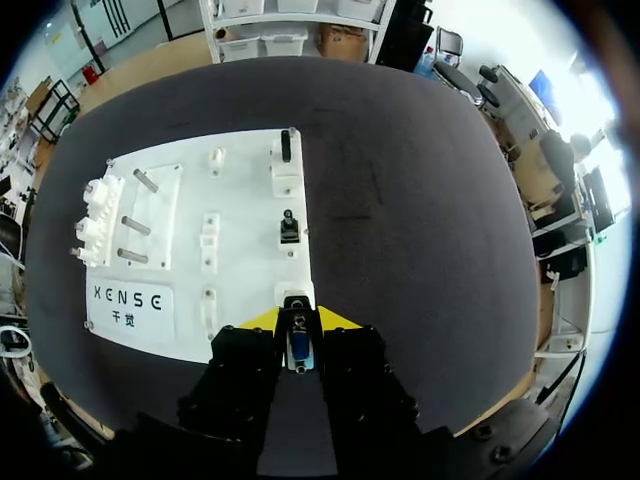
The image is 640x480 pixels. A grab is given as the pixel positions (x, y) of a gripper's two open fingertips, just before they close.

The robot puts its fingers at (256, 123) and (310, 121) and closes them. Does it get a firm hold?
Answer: No

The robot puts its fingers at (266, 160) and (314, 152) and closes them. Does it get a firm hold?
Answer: Yes

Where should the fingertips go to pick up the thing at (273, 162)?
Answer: [[267, 162], [315, 156]]

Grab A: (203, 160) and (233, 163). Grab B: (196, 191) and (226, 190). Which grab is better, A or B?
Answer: A

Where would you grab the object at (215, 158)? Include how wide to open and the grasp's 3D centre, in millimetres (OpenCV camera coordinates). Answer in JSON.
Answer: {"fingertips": [[203, 162], [232, 161]], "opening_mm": 35, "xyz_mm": [-100, -79, 209]}

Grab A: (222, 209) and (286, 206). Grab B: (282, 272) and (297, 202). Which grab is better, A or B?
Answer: B

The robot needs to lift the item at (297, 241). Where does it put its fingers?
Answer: [[268, 233], [313, 236]]

